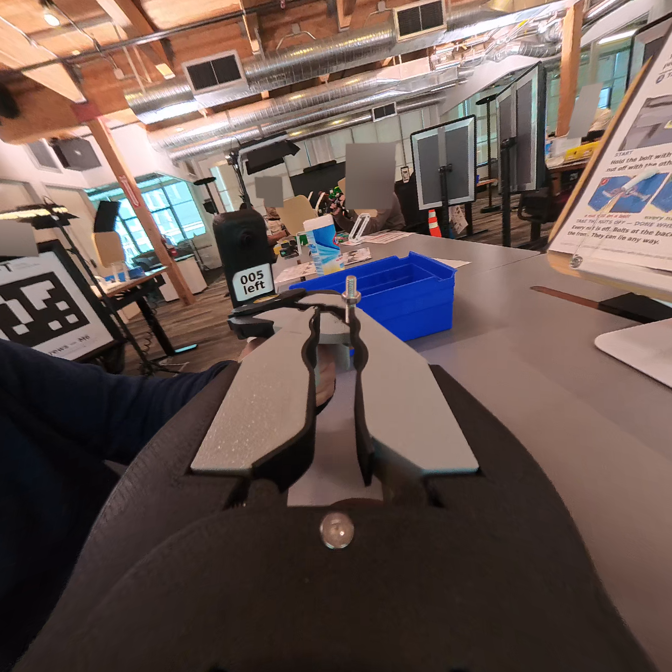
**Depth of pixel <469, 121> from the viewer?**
43.1 in

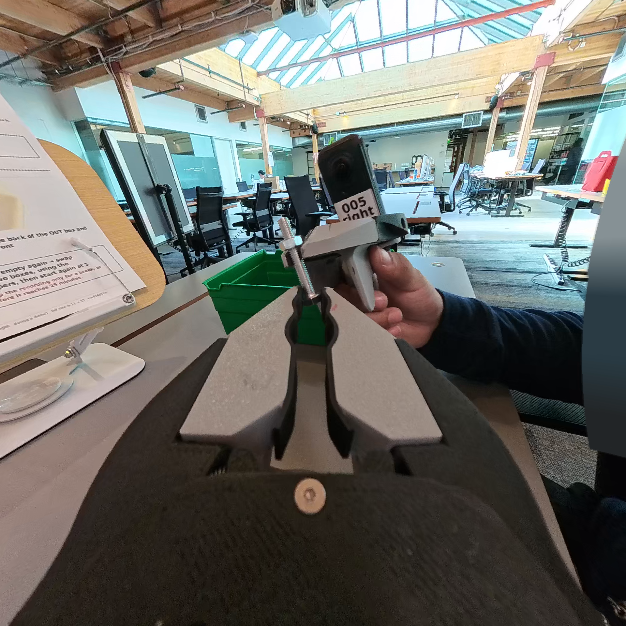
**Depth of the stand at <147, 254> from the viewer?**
14.9 in

